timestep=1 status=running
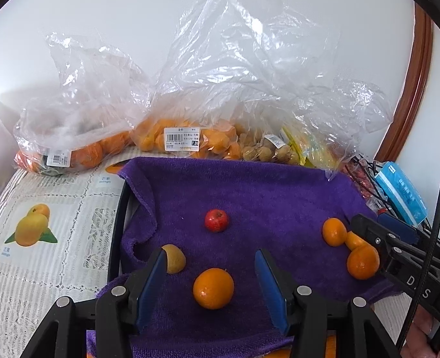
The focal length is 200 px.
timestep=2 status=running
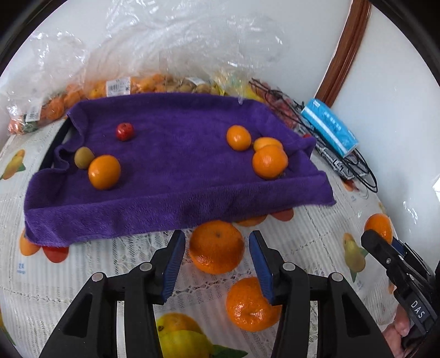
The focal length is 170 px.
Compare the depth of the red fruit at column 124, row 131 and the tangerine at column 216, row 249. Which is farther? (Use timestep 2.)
The red fruit
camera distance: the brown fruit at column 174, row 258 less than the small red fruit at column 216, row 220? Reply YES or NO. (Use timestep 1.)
YES
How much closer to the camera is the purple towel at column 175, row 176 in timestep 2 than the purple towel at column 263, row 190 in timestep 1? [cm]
10.0 cm
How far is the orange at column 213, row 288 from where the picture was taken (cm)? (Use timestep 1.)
~12.8 cm
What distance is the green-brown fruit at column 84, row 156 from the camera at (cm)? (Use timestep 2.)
~13.6 cm
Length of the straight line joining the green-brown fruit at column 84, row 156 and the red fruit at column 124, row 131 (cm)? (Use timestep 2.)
~6.2 cm
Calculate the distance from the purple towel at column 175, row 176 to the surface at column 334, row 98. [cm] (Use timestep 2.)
~65.8 cm
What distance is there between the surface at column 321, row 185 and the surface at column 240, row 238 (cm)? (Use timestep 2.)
~14.1 cm
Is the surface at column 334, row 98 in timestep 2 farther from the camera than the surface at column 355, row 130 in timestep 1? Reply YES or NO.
YES
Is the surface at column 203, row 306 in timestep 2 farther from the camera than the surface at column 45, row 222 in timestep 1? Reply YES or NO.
NO
